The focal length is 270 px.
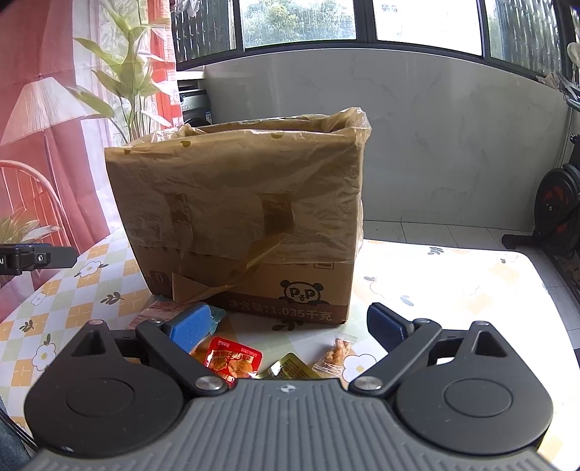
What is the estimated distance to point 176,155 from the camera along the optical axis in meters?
0.232

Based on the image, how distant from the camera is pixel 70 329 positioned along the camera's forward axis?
308 mm

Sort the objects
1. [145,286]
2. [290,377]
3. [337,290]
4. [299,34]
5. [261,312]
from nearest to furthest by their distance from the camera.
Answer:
[290,377]
[337,290]
[261,312]
[145,286]
[299,34]

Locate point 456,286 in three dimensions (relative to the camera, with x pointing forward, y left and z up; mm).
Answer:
(342, -250, -69)

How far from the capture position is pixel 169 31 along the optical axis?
630 millimetres

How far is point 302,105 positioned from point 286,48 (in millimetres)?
378

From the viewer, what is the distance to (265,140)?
212 millimetres

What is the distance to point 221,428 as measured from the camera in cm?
4.2

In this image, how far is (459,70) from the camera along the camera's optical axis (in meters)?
0.993

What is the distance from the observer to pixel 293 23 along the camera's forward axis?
119.0 centimetres

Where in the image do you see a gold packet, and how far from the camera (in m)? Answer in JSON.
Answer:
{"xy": [290, 368], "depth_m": 0.263}

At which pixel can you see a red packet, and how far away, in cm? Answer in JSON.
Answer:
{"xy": [232, 361], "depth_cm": 26.3}

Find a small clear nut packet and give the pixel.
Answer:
(335,353)

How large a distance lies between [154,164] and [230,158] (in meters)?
0.086

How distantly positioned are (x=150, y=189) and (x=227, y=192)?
97 mm

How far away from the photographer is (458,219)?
142.0 cm

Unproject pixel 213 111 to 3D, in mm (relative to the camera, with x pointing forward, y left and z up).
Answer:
(1425, 435, 751)

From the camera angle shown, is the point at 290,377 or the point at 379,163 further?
the point at 379,163

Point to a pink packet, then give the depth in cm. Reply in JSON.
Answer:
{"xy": [163, 312], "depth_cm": 28.5}

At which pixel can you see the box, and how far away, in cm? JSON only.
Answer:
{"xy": [239, 217], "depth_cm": 26.0}

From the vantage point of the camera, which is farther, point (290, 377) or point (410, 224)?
point (410, 224)

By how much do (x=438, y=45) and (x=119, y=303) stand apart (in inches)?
70.10
